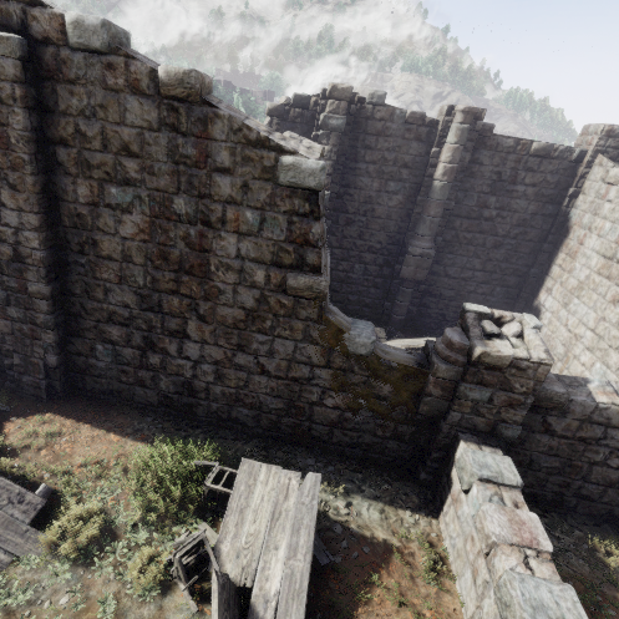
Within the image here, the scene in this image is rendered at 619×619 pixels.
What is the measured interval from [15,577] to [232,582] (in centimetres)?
295

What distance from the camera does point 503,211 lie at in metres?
15.4

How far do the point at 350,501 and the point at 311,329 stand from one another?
344 cm

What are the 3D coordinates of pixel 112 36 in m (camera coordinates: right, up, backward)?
(-3.03, 4.17, -6.15)

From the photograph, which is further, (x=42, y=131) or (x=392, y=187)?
(x=392, y=187)

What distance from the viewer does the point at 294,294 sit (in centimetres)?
733

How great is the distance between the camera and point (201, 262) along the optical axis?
289 inches

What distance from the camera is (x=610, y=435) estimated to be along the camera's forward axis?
7867 millimetres

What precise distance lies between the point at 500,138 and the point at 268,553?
14785 mm

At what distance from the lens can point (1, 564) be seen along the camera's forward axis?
5.17 m

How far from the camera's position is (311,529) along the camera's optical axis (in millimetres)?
5931

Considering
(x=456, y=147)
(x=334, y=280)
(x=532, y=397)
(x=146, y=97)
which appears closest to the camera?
(x=146, y=97)

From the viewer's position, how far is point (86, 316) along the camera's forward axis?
805 cm

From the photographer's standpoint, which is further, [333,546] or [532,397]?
[532,397]

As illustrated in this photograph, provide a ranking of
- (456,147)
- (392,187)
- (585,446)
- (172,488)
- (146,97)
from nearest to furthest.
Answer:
1. (146,97)
2. (172,488)
3. (585,446)
4. (456,147)
5. (392,187)

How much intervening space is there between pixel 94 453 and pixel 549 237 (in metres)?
16.1

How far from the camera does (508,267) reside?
16.2m

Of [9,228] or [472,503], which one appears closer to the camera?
[472,503]

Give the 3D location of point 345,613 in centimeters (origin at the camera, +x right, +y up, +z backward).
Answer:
(51, -440, -561)

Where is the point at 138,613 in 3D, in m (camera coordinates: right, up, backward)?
(-2.29, -4.07, -5.03)

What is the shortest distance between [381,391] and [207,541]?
13.7ft

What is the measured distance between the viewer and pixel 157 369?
839 centimetres

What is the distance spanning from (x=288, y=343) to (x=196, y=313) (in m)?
1.91
